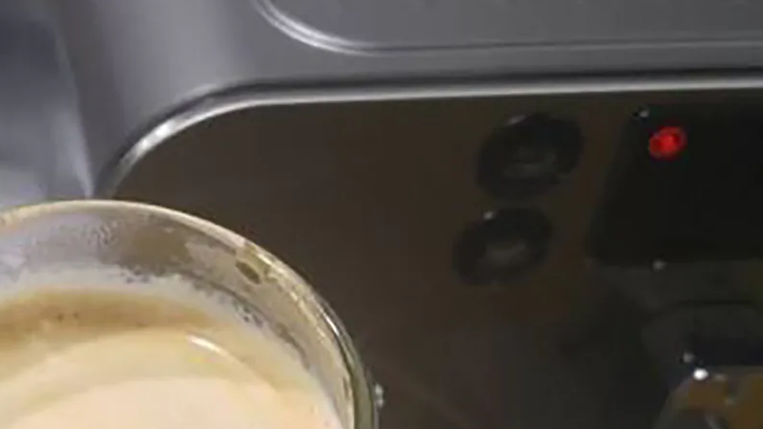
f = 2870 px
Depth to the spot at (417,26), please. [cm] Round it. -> 47 cm or so.
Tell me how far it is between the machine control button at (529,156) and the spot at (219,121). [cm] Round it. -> 5 cm
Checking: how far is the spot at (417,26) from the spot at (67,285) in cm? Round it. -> That's roughly 7 cm.
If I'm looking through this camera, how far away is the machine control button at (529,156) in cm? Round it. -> Looks like 47 cm.
